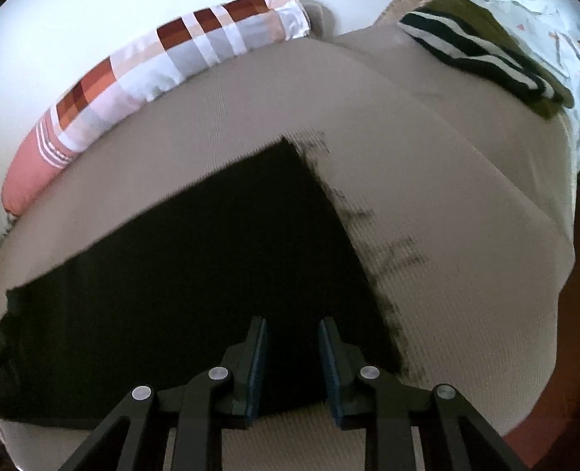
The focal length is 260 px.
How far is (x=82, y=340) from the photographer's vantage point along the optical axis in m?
0.161

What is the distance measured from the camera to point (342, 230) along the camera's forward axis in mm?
160

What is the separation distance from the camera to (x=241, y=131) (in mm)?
250

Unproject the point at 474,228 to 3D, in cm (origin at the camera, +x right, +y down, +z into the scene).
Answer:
(12.4, -0.8, 14.1)

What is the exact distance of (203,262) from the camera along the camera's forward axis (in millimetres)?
169

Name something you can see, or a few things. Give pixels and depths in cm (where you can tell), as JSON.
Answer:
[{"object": "striped dark garment", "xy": [479, 54]}, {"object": "pants", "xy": [208, 267], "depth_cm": 16.6}, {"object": "sheet", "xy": [438, 225], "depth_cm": 14.8}]

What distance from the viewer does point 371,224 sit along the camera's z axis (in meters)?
0.160

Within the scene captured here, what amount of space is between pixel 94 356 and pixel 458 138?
0.370 metres

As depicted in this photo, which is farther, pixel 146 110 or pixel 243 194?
pixel 146 110

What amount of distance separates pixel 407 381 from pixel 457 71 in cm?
44.9

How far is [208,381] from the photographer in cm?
6.9

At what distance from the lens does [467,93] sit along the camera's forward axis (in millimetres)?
245

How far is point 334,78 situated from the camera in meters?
0.276

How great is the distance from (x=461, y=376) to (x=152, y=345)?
192 millimetres

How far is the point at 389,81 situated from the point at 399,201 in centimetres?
19.0

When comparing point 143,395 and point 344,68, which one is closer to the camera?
point 143,395

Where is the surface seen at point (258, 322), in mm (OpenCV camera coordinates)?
(-14, 38, 107)

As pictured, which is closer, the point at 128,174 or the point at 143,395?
the point at 143,395
